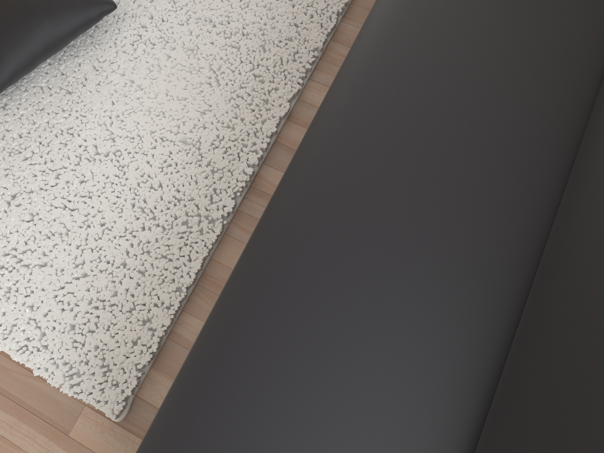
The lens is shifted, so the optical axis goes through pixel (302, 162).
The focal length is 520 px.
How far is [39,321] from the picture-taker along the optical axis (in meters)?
1.52

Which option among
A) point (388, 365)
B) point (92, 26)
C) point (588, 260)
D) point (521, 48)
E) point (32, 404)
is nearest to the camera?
point (588, 260)

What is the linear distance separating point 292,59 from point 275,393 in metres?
1.11

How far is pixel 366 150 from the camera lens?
1.17 metres

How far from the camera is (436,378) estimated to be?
99 cm

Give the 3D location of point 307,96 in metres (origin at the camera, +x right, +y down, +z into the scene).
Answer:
(0.02, -0.22, 1.76)

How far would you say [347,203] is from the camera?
44.3 inches

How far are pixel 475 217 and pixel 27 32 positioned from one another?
1500 millimetres

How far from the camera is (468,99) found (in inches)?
47.0

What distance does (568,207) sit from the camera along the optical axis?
1.05m

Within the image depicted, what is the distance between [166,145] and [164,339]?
0.60 m

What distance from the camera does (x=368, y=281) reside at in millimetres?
1065

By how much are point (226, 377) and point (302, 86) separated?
3.34ft

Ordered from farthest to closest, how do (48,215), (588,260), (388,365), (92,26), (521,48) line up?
(92,26)
(48,215)
(521,48)
(388,365)
(588,260)

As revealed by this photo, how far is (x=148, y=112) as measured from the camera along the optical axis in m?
1.75

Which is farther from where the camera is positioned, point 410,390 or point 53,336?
point 53,336

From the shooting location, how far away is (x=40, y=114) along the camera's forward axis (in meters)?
1.75

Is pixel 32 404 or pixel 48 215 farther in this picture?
pixel 48 215

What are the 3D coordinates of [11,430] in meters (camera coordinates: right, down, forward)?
(-0.81, 0.75, 1.45)

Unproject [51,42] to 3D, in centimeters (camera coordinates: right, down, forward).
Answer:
(-84, -40, 174)

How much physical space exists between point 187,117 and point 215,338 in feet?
2.86

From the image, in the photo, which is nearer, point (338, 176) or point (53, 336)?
point (338, 176)

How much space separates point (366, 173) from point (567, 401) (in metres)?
0.56
